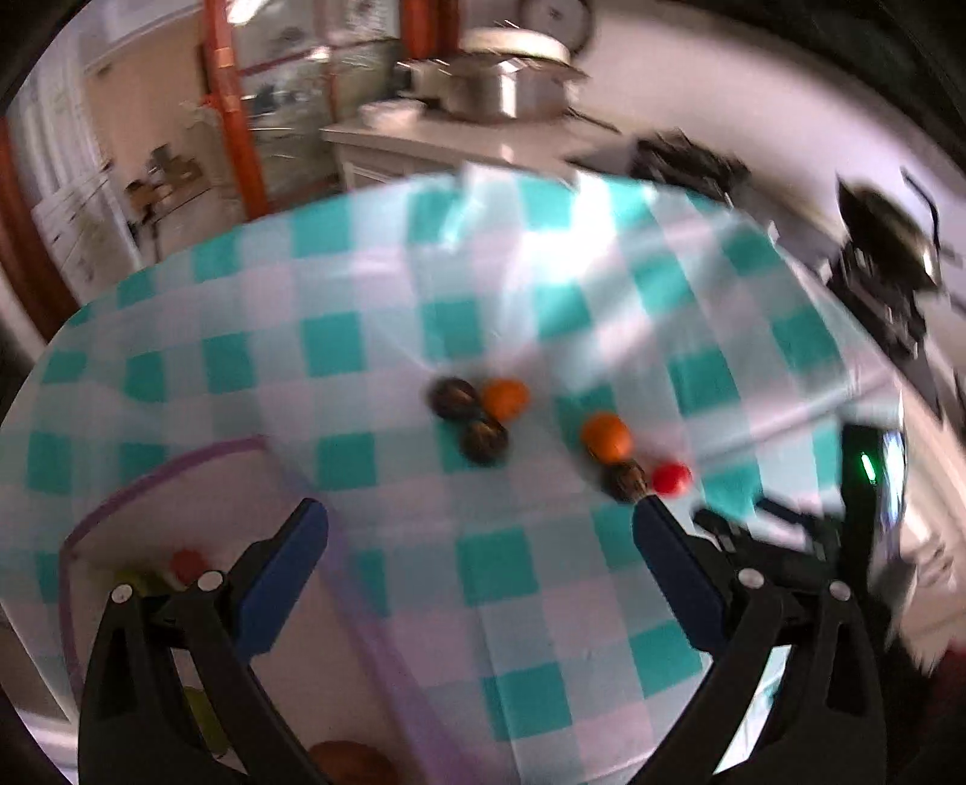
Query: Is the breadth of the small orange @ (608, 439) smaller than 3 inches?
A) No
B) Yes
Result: B
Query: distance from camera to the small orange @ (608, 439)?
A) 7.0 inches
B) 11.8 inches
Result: B
